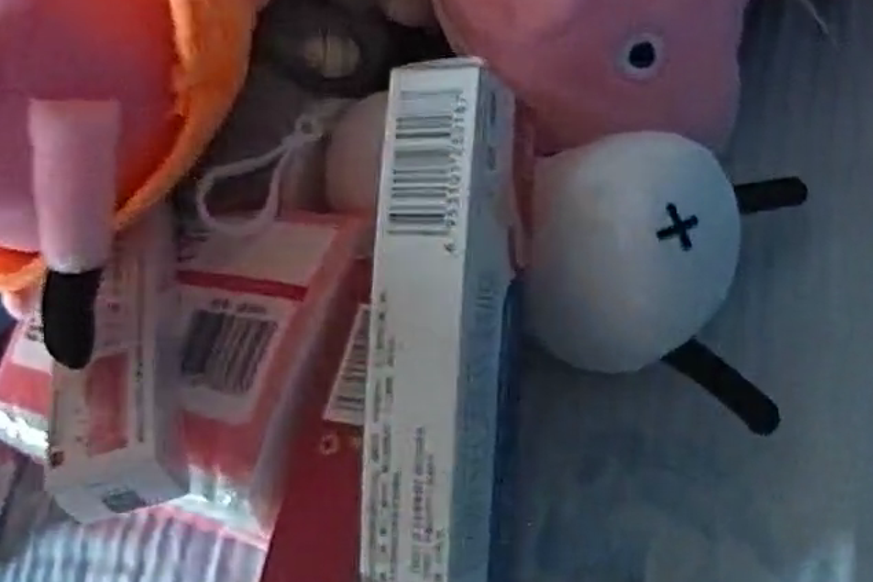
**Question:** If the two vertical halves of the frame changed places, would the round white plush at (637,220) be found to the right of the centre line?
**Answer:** No

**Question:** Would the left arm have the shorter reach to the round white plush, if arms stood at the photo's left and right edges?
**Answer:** No

